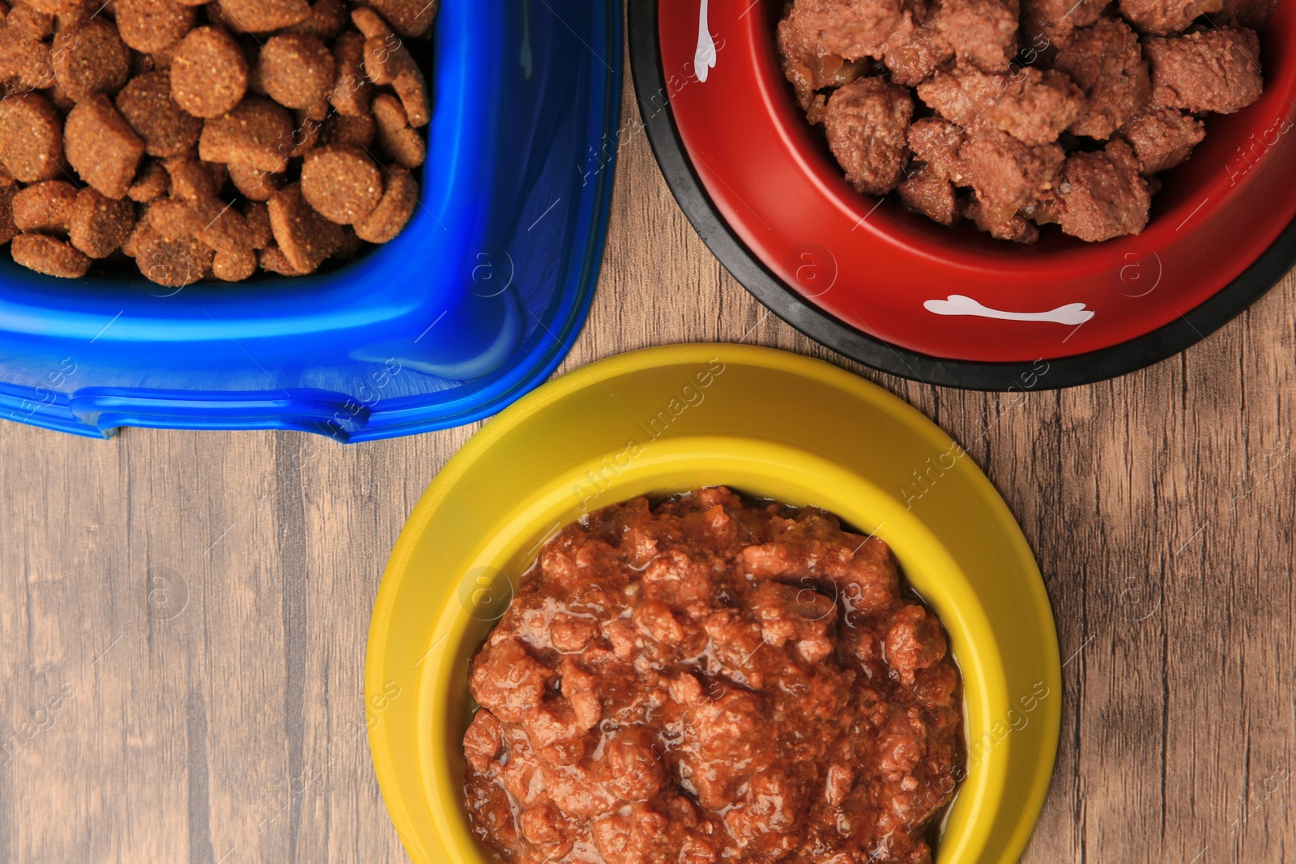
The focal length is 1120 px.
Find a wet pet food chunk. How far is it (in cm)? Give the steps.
Position in the image: (870, 132)
Edges: (865, 78), (875, 194)
Size in the image = √((875 - 865)² + (194 - 78)²) = 116 px
Physical size ≈ 2.5 cm
Distance from the camera = focal length · physical size / size in the image = 1120 · 2.5 / 116 = 24.1 cm
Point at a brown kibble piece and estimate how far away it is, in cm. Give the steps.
Position in the image: (103, 146)
Edges: (83, 103), (123, 197)
Size in the image = √((123 - 83)² + (197 - 103)²) = 102 px
Physical size ≈ 2.0 cm
Distance from the camera = focal length · physical size / size in the image = 1120 · 2.0 / 102 = 22.0 cm
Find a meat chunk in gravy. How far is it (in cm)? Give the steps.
Position in the image: (1006, 101)
Edges: (918, 91), (1082, 109)
Size in the image = √((1082 - 918)² + (109 - 91)²) = 165 px
Physical size ≈ 3.4 cm
Distance from the camera = focal length · physical size / size in the image = 1120 · 3.4 / 165 = 23.1 cm
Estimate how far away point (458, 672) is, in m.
0.268
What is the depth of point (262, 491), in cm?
32.1
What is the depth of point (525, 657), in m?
0.257
